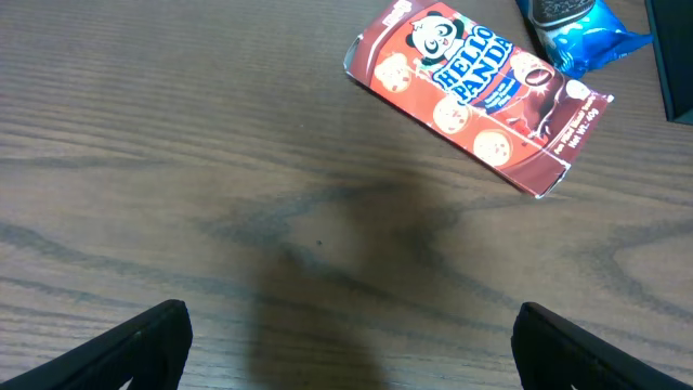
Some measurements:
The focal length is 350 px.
* **TCP to the blue Oreo packet along tool axis:** 17 cm.
* **Tool tip up/down in camera frame to the Hello Panda box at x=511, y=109:** Up.
* **wrist-cam end effector alignment to the blue Oreo packet:** Right 15 cm and up 6 cm.
* **side shift to align with the Hello Panda box:** Right 9 cm.
